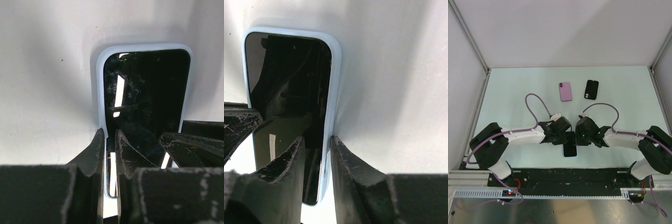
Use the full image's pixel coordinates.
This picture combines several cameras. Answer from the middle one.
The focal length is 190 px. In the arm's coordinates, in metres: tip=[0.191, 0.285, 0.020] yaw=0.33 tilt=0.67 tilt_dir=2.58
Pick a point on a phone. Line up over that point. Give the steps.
Phone: at (288, 83)
Going straight down, the gripper lands at: (315, 137)
Offset right in the image ~ -0.020 m
Offset up in the image ~ 0.041 m
Image right, in the arm's axes = (cos(yaw), sin(yaw)) = (cos(0.33), sin(0.33)) = (0.946, 0.324)
Image up, in the arm's axes = (-sin(yaw), cos(yaw)) = (-0.324, 0.946)
Move = offset right * image right + offset up * image up = -0.020 * (0.946, 0.324) + 0.041 * (-0.324, 0.946) = (-0.032, 0.032) m
Goal = tip + move = (0.191, 0.285) + (-0.032, 0.032) = (0.159, 0.317) m
Length of the move = sqrt((-0.032)**2 + 0.032**2) = 0.045 m
Lined up before the move (within 0.02 m)? 0.045 >= 0.02, so no
